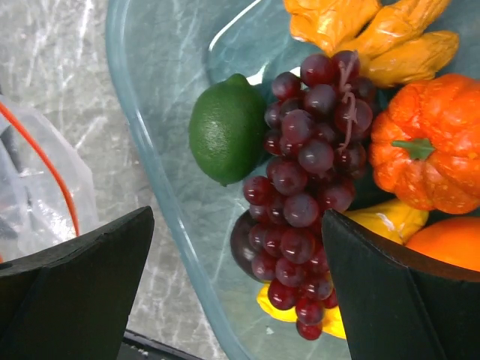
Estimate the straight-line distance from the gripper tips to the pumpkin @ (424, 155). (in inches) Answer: It measures 4.3 inches.
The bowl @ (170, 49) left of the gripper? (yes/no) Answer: Yes.
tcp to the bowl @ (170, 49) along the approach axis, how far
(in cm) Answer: Roughly 21.0 centimetres.
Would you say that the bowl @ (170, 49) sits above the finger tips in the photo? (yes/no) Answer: Yes.
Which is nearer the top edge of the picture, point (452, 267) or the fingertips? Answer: The fingertips are nearer the top of the picture than point (452, 267).
